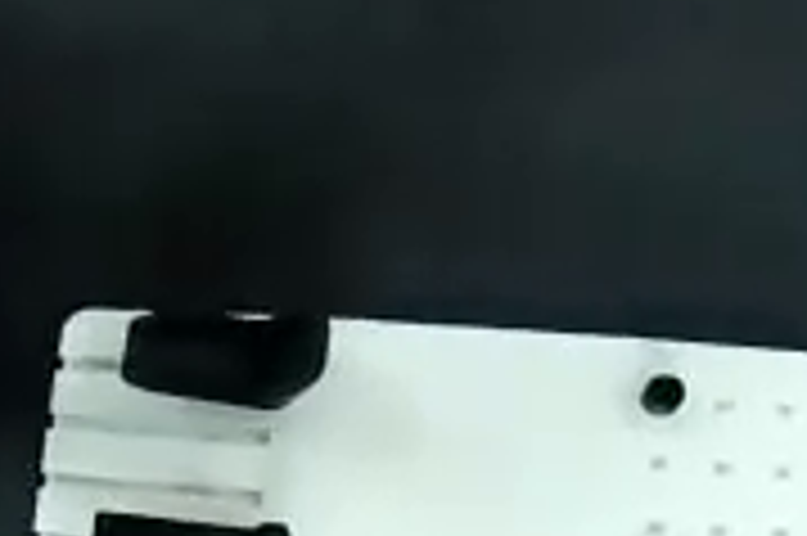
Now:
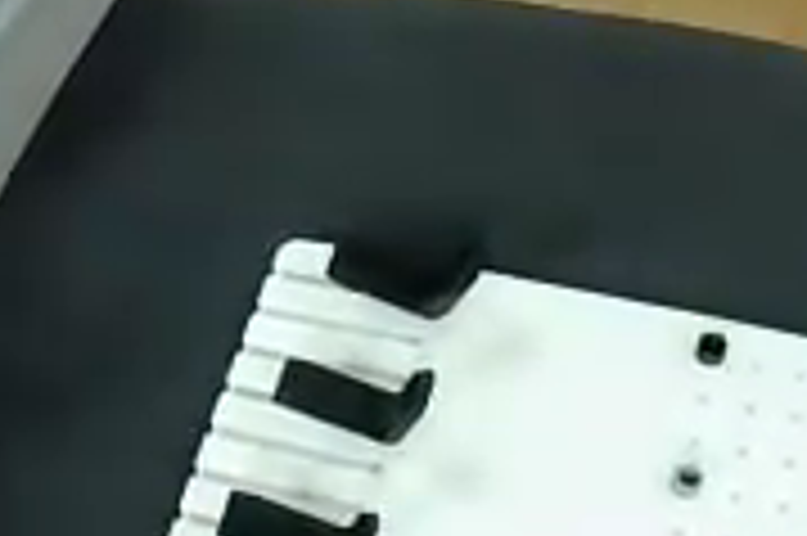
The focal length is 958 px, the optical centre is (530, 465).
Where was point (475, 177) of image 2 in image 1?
[311, 170]
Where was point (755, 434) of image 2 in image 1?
[732, 504]
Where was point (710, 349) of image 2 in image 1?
[661, 393]
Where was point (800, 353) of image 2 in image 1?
[779, 377]
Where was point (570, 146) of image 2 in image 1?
[429, 104]
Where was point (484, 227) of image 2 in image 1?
[331, 247]
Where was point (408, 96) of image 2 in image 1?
[203, 64]
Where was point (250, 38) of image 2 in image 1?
out of view
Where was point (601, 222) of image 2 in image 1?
[487, 214]
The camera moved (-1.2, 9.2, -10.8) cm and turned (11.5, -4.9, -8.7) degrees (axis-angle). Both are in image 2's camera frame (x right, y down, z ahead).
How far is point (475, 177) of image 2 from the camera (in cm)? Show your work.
Same point in image 1: (311, 170)
Lens distortion: too large to triangulate
Depth ≈ 44.2 cm
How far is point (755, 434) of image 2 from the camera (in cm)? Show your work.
Same point in image 1: (732, 504)
Lens distortion: small
Without the rotation = (732, 504) rotated by (-11.5, 4.9, 8.7) degrees = (804, 742)
Disparity in y = 742 − 434 = 308 px
Pixels from centre = 742 − 465 = 277 px
Depth = (focal length × move down − pixels from centre × move ahead) ÷ disparity = (958 × 9.2 − 277 × (-10.8)) ÷ 308 = (8813.6 − (-2991.6)) ÷ 308 = 11805.2 ÷ 308 = 38.3 cm
